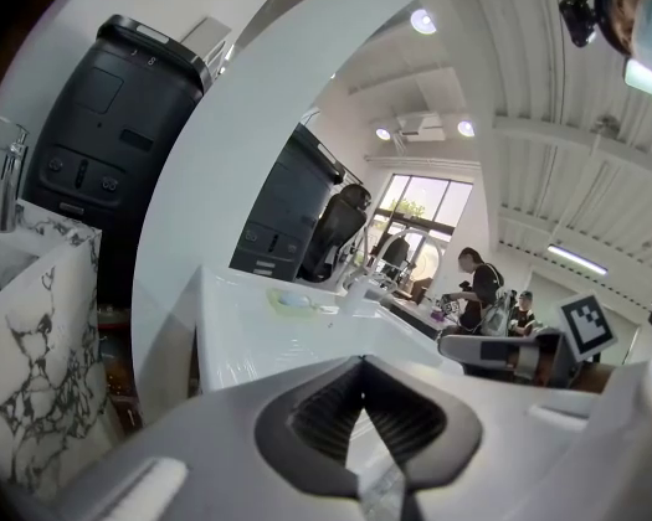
Prompt: Between the spot at 272,221 and the spot at 276,124, what's closest to the camera?
1) the spot at 276,124
2) the spot at 272,221
Response: 1) the spot at 276,124

Prompt: Between the spot at 410,168 and the spot at 479,216, what's closest to the camera?
1) the spot at 410,168
2) the spot at 479,216
Response: 2) the spot at 479,216

Prompt: Between the spot at 381,133 and the spot at 424,112, what's closest to the camera?
1) the spot at 424,112
2) the spot at 381,133
Response: 1) the spot at 424,112

